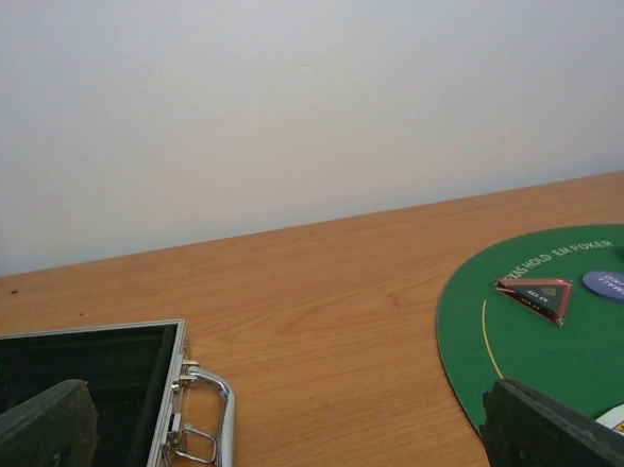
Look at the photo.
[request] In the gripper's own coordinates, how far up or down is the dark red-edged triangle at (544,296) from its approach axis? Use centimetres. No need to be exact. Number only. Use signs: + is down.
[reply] 11
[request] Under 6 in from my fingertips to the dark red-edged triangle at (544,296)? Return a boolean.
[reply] false
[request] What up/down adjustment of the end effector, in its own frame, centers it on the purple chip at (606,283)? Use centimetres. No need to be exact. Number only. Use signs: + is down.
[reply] 11
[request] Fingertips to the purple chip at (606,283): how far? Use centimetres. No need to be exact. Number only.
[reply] 41
